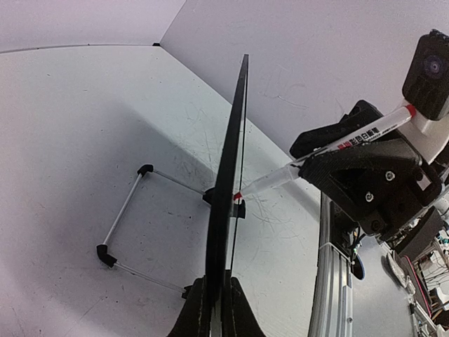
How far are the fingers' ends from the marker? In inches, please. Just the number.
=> 5.3
